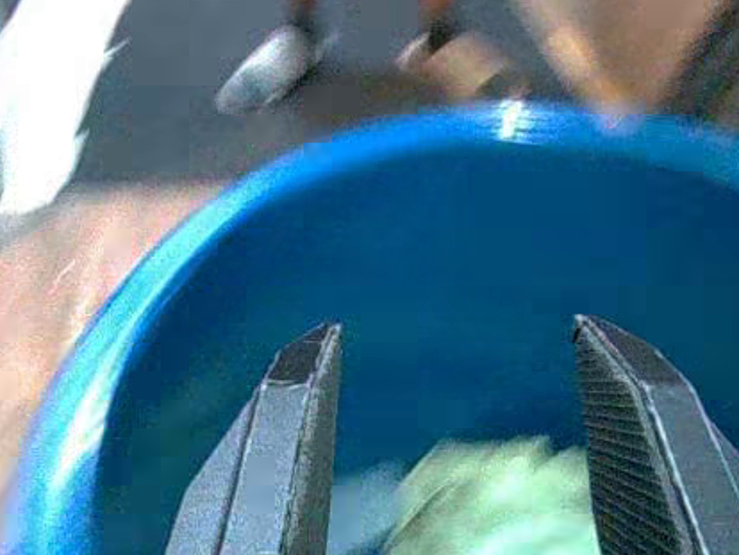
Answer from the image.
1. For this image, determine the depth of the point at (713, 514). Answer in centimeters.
7.1 centimeters.
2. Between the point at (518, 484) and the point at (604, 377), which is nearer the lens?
The point at (604, 377).
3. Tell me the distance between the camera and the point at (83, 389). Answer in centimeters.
16.9 centimeters.
